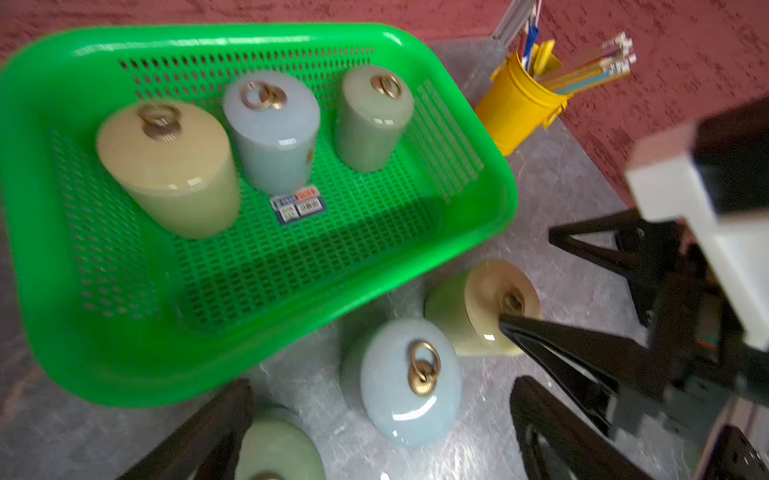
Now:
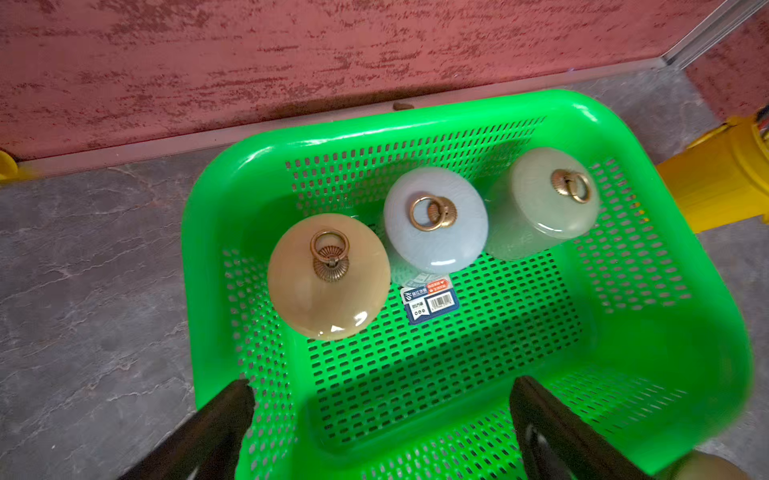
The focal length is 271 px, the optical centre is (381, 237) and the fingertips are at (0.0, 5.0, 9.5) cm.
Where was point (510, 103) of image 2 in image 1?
[337, 29]
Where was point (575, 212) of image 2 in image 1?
[393, 107]
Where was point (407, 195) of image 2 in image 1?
[241, 86]
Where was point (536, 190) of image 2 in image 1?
[360, 90]
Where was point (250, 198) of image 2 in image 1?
[85, 100]
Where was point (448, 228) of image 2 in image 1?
[280, 109]
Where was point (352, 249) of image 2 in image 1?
[183, 116]
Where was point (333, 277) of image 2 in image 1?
[165, 138]
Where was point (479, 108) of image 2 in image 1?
[310, 29]
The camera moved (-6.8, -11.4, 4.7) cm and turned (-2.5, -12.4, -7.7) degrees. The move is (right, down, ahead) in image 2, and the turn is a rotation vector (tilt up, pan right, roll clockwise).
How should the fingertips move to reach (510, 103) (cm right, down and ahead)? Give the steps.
Match in image 1: (337, 29)
Lens distortion: small, but non-square pixels can throw off triangulation
Depth ≈ 23.6 cm
Right of the camera ≈ 11.3 cm
Down from the camera ≈ -11.0 cm
From the fingertips = (right, down, depth) - fingertips = (11.3, -11.0, 23.6) - (0.0, 5.0, 9.5) = (11.3, -16.0, 14.1) cm
Between the fingers? no
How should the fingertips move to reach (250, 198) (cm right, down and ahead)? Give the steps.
Match in image 1: (85, 100)
Lens distortion: small
Corrected for the turn = (85, 100) rotated by (2.5, 12.4, 7.7) degrees = (203, 81)
Parallax in y = 81 - 198 = -117 px
Pixels from centre = 81 - 237 = -156 px
Depth = (focal length × move down - pixels from centre × move ahead) / parallax = (271 × (-11.4) - (-156) × 4.7) / (-117) = (-3089.4 - (-733.2)) / (-117) = -2356.2 / (-117) = 20.1 cm
Right of the camera ≈ -9.8 cm
Down from the camera ≈ -2.7 cm
From the fingertips = (right, down, depth) - fingertips = (-9.8, -2.7, 20.1) - (0.0, 5.0, 9.5) = (-9.8, -7.7, 10.6) cm
Between the fingers? no
